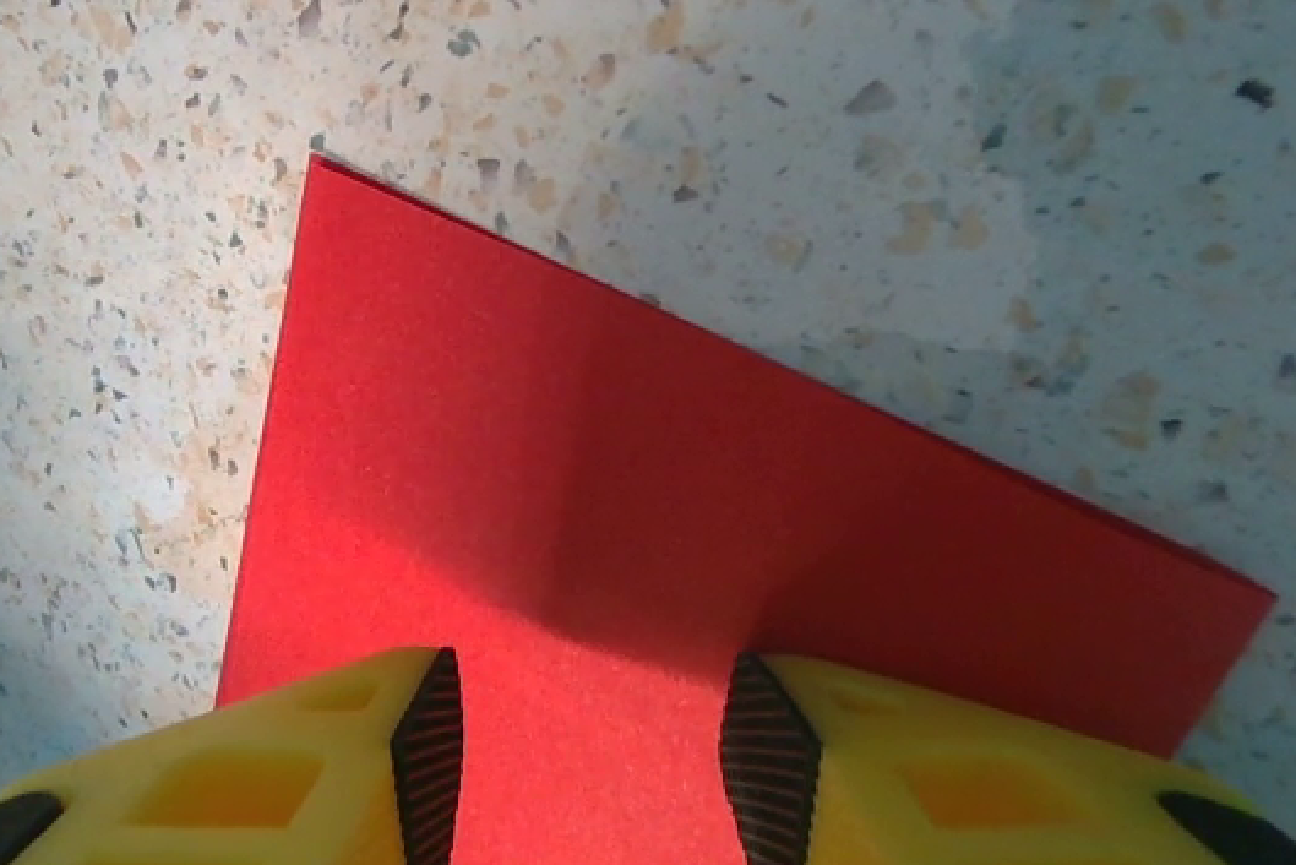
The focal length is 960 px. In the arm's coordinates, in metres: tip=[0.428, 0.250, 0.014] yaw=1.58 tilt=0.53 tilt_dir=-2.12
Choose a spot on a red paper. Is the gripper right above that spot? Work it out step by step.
Red paper: at (523, 469)
Where the gripper would land: (627, 667)
Gap right in the image ~ -0.012 m
Gap up in the image ~ 0.019 m
Image right, in the arm's axes = (cos(yaw), sin(yaw)) = (cos(1.58), sin(1.58)) = (-0.009, 1.000)
Image up, in the arm's axes = (-sin(yaw), cos(yaw)) = (-1.000, -0.009)
Move = gap right * image right + gap up * image up = -0.012 * (-0.009, 1.000) + 0.019 * (-1.000, -0.009) = (-0.019, -0.012) m
Goal = tip + move = (0.428, 0.250) + (-0.019, -0.012) = (0.409, 0.238) m
Length of the move = sqrt((-0.019)**2 + (-0.012)**2) = 0.022 m
Lined up (within 0.02 m)? 0.022 >= 0.02, so no
